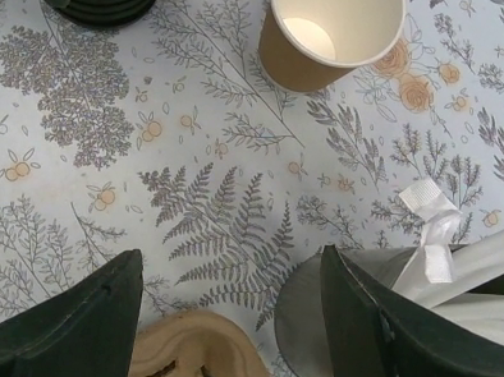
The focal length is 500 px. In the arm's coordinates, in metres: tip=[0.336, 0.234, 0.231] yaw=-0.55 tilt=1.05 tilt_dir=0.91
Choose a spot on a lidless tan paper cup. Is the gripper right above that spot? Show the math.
Lidless tan paper cup: at (335, 13)
Spot straight below the gripper: (178, 274)
Error right in the picture ≈ 0.110 m
Error up in the picture ≈ 0.193 m
Picture right, in the arm's axes = (cos(yaw), sin(yaw)) = (cos(-0.55), sin(-0.55)) = (0.853, -0.523)
Picture up, in the arm's axes = (-sin(yaw), cos(yaw)) = (0.523, 0.853)
Move = error right * picture right + error up * picture up = 0.110 * (0.853, -0.523) + 0.193 * (0.523, 0.853) = (0.195, 0.107) m
Target = tip + move = (0.336, 0.234) + (0.195, 0.107) = (0.531, 0.341) m
Length of the move = sqrt(0.195^2 + 0.107^2) = 0.222 m
Lined up (within 0.02 m)? 0.222 >= 0.02, so no
